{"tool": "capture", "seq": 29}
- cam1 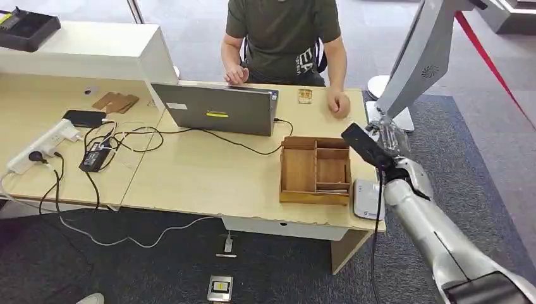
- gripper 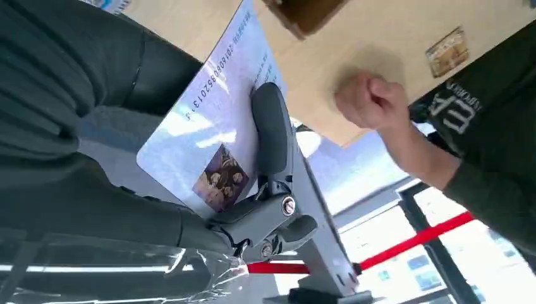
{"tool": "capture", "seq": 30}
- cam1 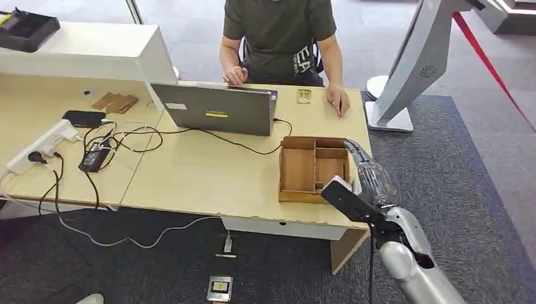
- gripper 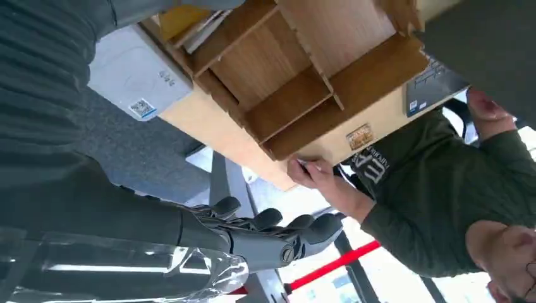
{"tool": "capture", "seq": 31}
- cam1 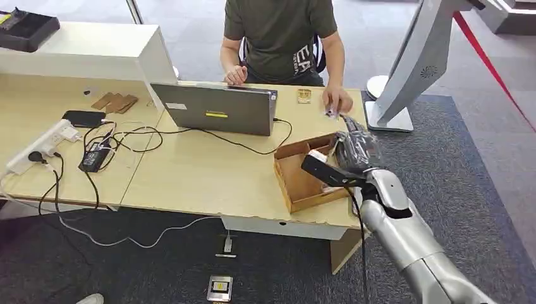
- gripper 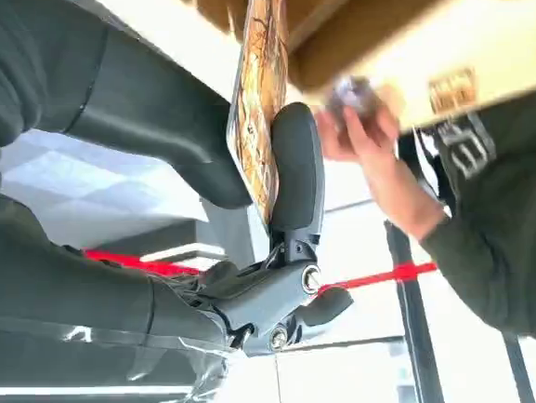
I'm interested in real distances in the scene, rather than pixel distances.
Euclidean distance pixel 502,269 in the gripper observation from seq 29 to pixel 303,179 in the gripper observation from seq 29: 7.3 ft.
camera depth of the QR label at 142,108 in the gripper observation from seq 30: 1.1 ft.
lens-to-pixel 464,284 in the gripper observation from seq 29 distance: 8.1 ft.
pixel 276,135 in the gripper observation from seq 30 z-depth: 1.1 ft.
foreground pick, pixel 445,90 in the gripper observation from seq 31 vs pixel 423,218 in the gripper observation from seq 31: Pixel 445,90 in the gripper observation from seq 31.
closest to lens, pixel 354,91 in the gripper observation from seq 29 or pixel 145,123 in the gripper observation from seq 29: Pixel 354,91 in the gripper observation from seq 29.
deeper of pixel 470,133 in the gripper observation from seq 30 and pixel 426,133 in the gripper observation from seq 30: Pixel 470,133 in the gripper observation from seq 30.
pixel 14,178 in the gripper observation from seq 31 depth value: 7.7 ft.
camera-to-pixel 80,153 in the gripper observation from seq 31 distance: 7.1 ft.
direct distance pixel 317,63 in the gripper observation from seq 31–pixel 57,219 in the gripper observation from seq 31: 10.5 ft.
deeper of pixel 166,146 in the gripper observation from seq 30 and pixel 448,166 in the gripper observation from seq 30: Pixel 166,146 in the gripper observation from seq 30.
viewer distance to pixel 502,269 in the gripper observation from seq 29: 7.7 ft.
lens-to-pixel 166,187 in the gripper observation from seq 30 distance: 6.4 ft.
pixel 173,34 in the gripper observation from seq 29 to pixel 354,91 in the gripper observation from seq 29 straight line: 0.9 ft.
